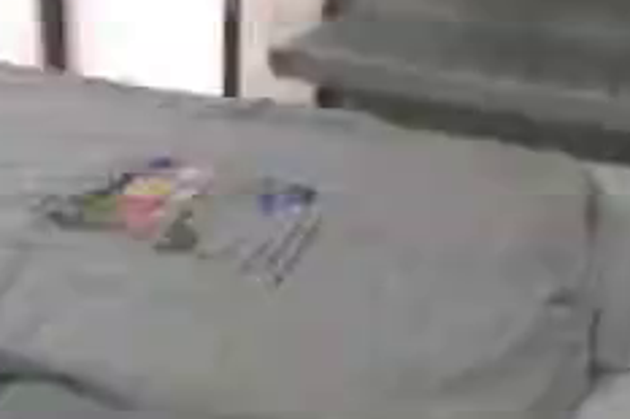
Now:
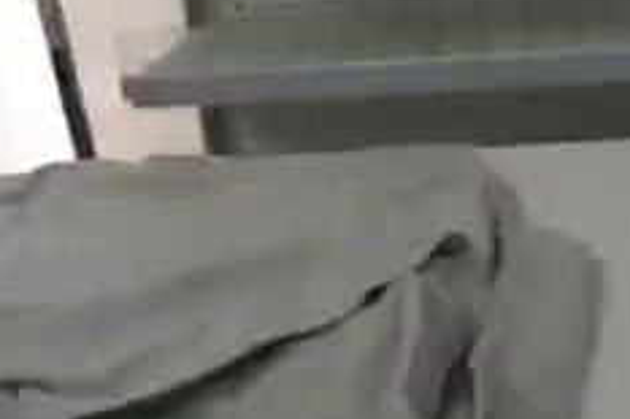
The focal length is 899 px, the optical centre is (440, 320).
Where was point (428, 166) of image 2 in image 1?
[538, 166]
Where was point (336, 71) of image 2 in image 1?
[451, 81]
